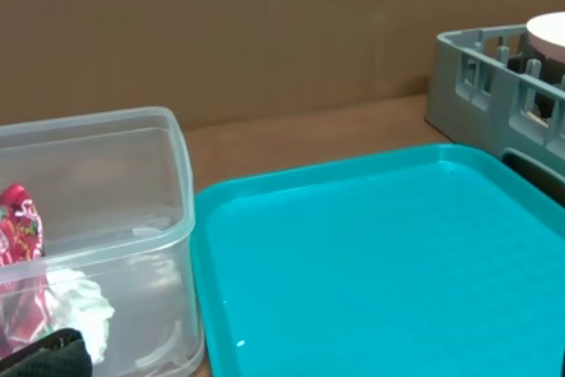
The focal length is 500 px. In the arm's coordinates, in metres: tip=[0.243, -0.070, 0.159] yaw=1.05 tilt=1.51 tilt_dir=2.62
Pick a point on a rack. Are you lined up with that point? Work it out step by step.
Rack: pixel (494, 75)
Spot straight below the gripper: below the picture
Error right in the picture ~ 0.164 m
Error up in the picture ~ 0.407 m
Picture right, in the arm's axes = (cos(yaw), sin(yaw)) = (cos(1.05), sin(1.05)) = (0.498, 0.867)
Picture up, in the arm's axes = (-sin(yaw), cos(yaw)) = (-0.867, 0.498)
Move = error right * picture right + error up * picture up = 0.164 * (0.498, 0.867) + 0.407 * (-0.867, 0.498) = (-0.271, 0.345) m
Goal = tip + move = (0.243, -0.070) + (-0.271, 0.345) = (-0.028, 0.275) m
Distance to move = sqrt((-0.271)**2 + 0.345**2) = 0.439 m
Lined up (within 0.02 m)? 0.439 >= 0.02, so no
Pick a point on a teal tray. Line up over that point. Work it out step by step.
Teal tray: pixel (450, 286)
Spot straight below the gripper: below the picture
Error right in the picture ~ 0.089 m
Error up in the picture ~ 0.205 m
Picture right, in the arm's axes = (cos(yaw), sin(yaw)) = (cos(1.05), sin(1.05)) = (0.498, 0.867)
Picture up, in the arm's axes = (-sin(yaw), cos(yaw)) = (-0.867, 0.498)
Move = error right * picture right + error up * picture up = 0.089 * (0.498, 0.867) + 0.205 * (-0.867, 0.498) = (-0.133, 0.179) m
Goal = tip + move = (0.243, -0.070) + (-0.133, 0.179) = (0.110, 0.109) m
Distance to move = sqrt((-0.133)**2 + 0.179**2) = 0.223 m
Lined up before moving (within 0.02 m)? 0.223 >= 0.02, so no
